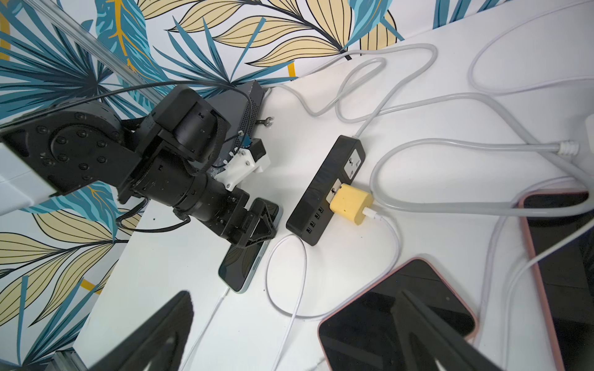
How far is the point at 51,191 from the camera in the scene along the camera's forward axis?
0.577 feet

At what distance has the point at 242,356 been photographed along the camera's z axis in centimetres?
28.9

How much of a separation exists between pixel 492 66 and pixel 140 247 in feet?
2.657

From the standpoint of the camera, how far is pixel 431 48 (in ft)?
1.198

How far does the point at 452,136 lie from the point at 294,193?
0.807 ft

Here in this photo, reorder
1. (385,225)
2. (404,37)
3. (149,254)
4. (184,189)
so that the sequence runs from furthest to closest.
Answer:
(149,254) → (404,37) → (385,225) → (184,189)

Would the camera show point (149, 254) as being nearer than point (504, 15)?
No

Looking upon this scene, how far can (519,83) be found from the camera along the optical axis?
0.270 metres

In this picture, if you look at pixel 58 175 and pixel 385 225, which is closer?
pixel 58 175

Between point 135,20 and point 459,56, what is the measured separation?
2.409 ft

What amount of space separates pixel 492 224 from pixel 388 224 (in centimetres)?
10.1

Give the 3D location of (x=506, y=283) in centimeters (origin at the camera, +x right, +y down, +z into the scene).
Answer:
(20.3, 8.8, 19.6)

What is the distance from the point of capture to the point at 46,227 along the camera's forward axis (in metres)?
0.528

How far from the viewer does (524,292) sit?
0.616 feet

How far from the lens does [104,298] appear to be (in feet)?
1.750

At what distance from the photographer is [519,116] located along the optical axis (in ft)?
0.830

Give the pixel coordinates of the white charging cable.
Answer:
(212,318)

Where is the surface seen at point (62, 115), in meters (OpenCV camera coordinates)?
(-0.181, -0.050, 0.163)
